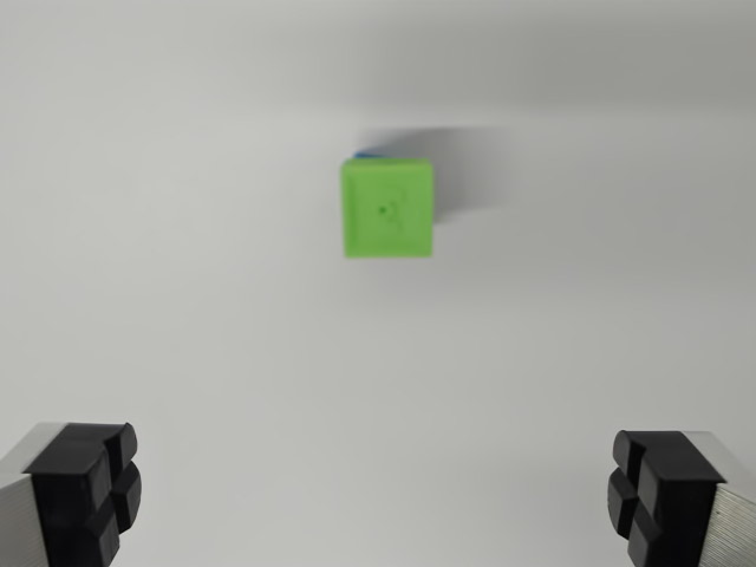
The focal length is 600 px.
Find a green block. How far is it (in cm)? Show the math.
Location: (386, 194)
Edge pixels: (343, 207), (432, 207)
Size in pixels = 432 - 343 = 89 px
Physical size ≈ 5.3 cm
Depth = focal length * physical size / size in pixels = 600 * 5.3 / 89 = 35.7 cm
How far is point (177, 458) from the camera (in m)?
0.52
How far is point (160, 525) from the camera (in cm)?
54.2
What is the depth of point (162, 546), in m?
0.55
